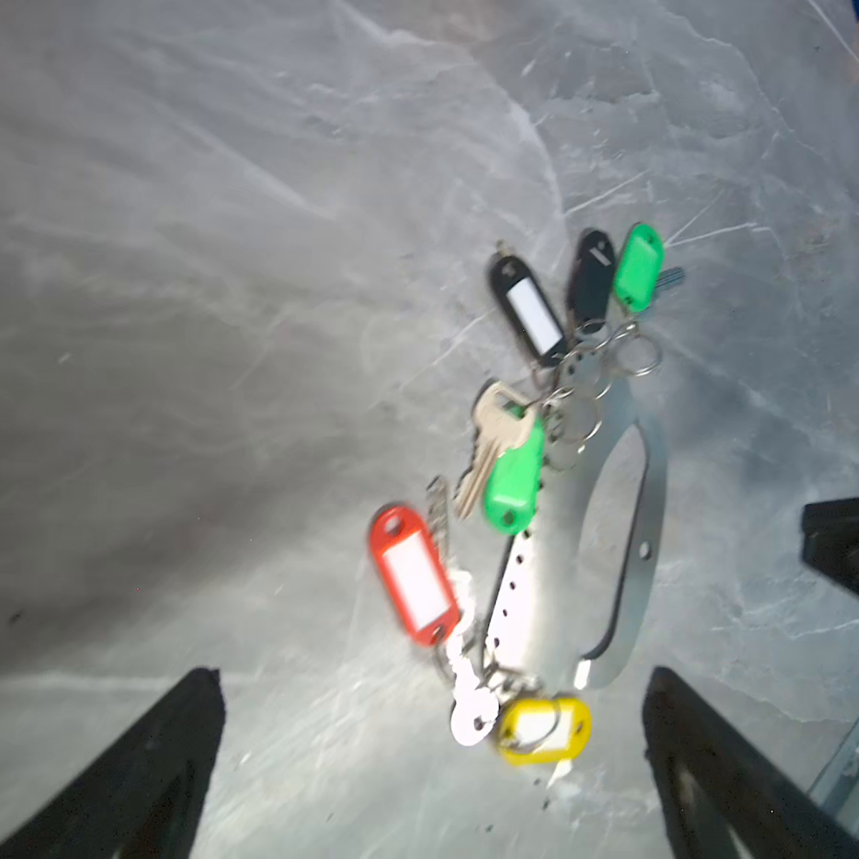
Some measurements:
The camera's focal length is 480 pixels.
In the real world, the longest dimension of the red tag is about 50 millimeters.
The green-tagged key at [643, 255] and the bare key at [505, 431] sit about 120 millimeters from each other.
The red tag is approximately 21 millimeters in width.
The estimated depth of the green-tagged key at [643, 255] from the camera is 241 millimeters.
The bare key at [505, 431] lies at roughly 197 millimeters from the camera.
